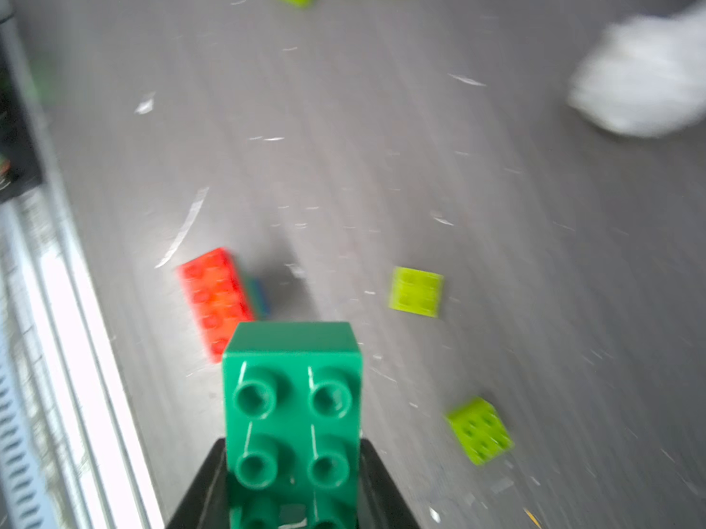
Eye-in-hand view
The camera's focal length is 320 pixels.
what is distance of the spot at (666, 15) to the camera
roughly 31.7 centimetres
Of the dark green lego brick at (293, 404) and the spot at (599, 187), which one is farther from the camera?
the spot at (599, 187)
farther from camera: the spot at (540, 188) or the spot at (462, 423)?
the spot at (540, 188)
